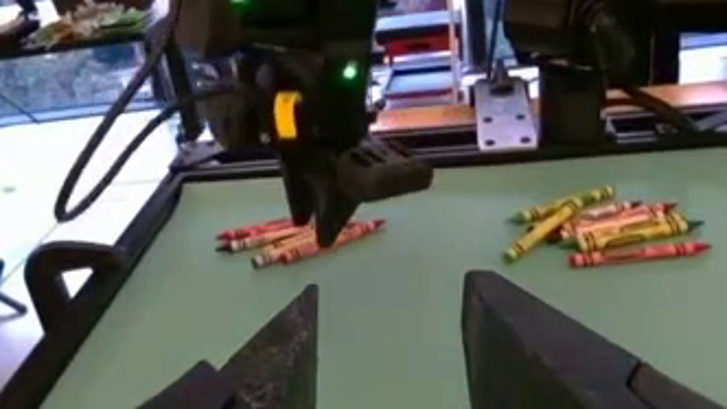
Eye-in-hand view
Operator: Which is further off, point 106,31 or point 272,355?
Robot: point 106,31
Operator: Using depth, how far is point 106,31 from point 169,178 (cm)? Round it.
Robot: 132 centimeters
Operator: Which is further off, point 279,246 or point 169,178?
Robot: point 169,178
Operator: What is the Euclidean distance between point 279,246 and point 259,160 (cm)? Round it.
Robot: 17 centimeters
